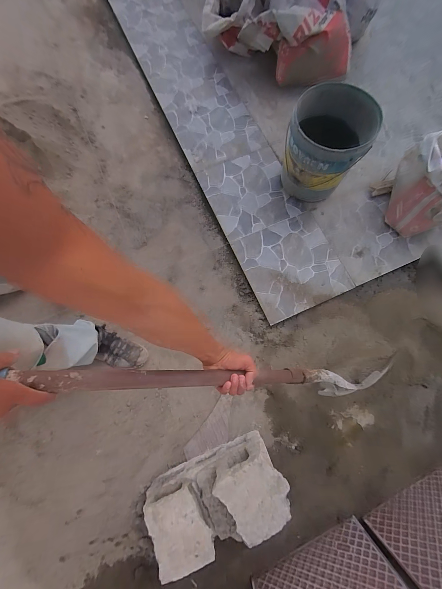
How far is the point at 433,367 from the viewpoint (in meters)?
0.964

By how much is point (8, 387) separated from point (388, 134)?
5.686 ft

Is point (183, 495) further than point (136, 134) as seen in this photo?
No

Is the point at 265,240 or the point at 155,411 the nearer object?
the point at 155,411

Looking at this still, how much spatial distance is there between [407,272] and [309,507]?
3.192 ft

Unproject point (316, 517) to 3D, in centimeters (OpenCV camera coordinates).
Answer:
(31.7, 74.0, 84.0)

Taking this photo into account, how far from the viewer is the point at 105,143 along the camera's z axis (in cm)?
132.3

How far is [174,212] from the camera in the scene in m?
1.156

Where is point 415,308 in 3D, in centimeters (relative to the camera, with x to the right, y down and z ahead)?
(78.3, 5.5, 101.8)

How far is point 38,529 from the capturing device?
79.0 cm

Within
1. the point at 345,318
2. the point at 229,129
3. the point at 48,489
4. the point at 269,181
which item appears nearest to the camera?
the point at 48,489

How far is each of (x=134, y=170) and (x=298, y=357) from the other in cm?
113.1

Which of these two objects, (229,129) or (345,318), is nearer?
(345,318)

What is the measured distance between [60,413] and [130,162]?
1160 millimetres

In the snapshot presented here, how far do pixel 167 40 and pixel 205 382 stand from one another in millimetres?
1972

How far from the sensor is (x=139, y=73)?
1495mm

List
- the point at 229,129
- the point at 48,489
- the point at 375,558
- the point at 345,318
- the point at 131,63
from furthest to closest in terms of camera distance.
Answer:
the point at 131,63 > the point at 229,129 > the point at 345,318 > the point at 48,489 > the point at 375,558

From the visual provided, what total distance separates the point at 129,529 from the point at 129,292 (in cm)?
90.2

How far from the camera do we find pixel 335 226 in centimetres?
113.6

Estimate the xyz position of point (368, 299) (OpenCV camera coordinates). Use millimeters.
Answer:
(610, 20, 1048)

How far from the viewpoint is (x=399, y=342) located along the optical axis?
38.90 inches

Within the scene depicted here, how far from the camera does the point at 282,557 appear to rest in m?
0.794

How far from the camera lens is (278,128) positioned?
4.400ft
